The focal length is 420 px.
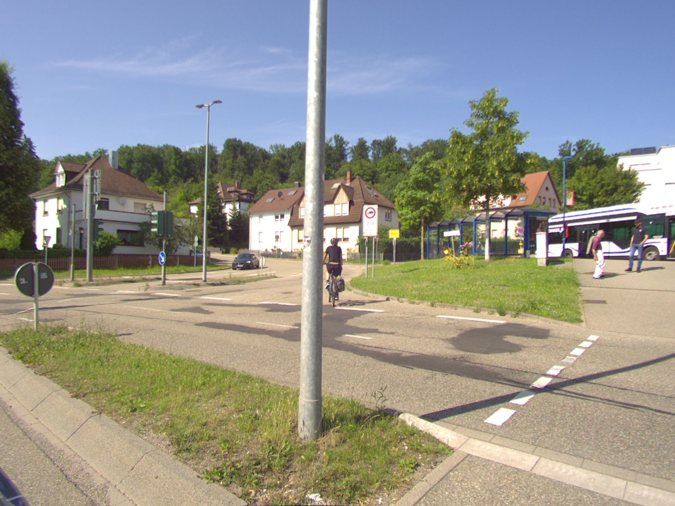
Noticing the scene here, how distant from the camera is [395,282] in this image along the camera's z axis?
16.4 m

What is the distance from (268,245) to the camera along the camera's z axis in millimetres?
61823

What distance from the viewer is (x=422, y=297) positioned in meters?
12.3

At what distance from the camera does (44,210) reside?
43100 millimetres

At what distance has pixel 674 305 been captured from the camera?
967 cm

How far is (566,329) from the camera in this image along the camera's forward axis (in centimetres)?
781

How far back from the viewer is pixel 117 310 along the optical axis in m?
11.3

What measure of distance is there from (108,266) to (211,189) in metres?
41.1

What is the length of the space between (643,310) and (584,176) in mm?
35467

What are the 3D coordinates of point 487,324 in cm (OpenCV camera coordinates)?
(283, 132, 819)

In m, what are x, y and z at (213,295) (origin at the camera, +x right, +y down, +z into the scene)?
(-4.59, 1.52, 15.31)

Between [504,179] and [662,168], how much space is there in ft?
121

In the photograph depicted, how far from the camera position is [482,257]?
74.3 ft

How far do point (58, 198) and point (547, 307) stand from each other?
1811 inches

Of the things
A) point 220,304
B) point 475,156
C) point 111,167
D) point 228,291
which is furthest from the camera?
point 111,167

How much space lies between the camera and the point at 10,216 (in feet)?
104

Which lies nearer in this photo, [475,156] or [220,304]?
[220,304]

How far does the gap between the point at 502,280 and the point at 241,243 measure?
6899cm

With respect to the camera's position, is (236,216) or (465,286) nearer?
(465,286)

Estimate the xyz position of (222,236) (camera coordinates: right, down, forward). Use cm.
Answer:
(-2073, -290, 7472)

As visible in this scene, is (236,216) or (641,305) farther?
(236,216)

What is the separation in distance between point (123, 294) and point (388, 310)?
1164 centimetres

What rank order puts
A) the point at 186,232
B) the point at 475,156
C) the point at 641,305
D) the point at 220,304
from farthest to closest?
the point at 186,232 → the point at 475,156 → the point at 220,304 → the point at 641,305
